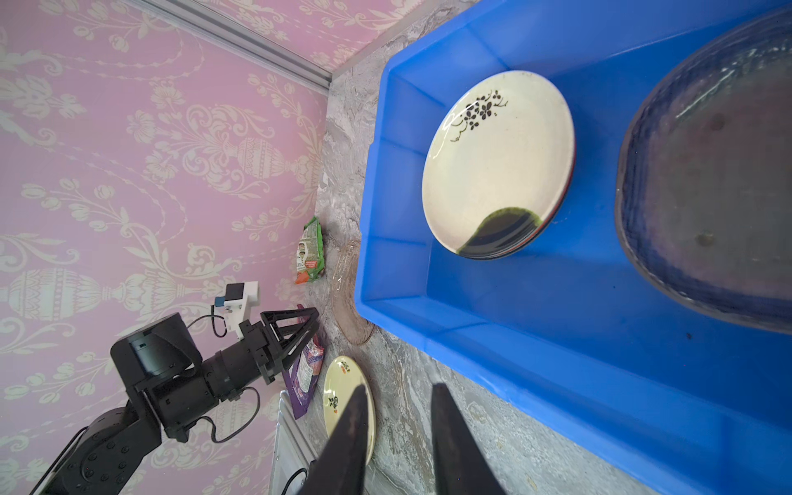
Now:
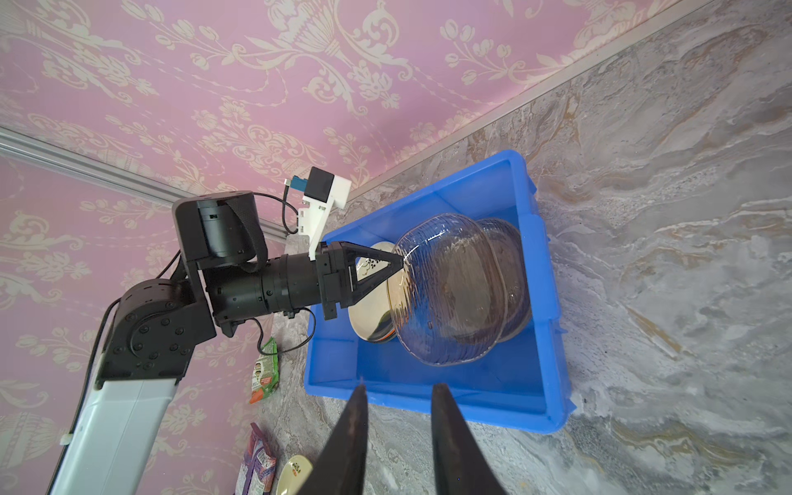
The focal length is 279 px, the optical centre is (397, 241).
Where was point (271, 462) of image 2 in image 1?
[319, 351]
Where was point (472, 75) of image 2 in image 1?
out of view
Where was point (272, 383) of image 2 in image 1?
[318, 268]
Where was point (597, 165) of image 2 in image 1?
out of view
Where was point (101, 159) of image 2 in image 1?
out of view
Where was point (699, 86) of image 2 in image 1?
out of view
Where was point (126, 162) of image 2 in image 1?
out of view
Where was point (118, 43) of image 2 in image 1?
out of view
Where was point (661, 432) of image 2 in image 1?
out of view
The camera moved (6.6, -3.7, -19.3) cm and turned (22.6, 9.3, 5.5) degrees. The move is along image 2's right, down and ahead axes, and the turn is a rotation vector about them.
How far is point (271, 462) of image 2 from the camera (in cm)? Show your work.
Same point in image 1: (319, 351)
Lens distortion: small, but non-square pixels can throw off triangulation
Estimated depth ≈ 56.4 cm
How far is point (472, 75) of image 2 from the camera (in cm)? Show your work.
Same point in image 1: out of view, so can't triangulate
Estimated depth ≈ 41.3 cm
